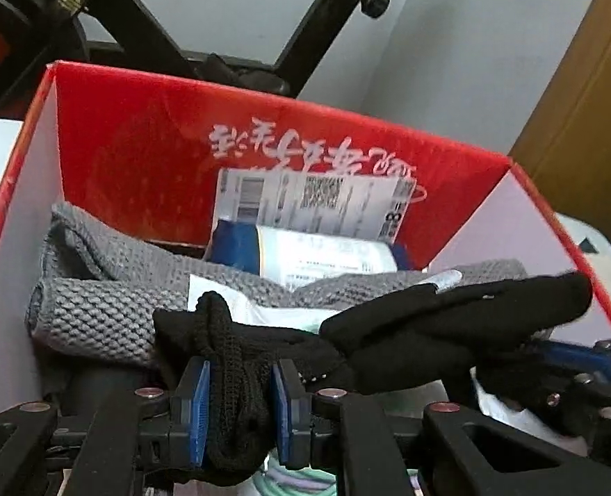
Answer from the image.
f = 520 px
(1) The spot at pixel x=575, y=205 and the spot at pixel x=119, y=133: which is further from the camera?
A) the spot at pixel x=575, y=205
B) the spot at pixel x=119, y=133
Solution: A)
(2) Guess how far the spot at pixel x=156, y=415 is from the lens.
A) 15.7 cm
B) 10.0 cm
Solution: B)
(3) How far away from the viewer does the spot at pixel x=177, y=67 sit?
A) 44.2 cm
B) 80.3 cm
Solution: B)
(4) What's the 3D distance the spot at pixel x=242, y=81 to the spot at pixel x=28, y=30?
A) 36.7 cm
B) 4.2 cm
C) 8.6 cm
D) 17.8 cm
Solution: A)
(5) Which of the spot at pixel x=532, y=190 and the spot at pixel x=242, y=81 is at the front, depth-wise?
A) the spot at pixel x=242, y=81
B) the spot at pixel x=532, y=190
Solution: B)
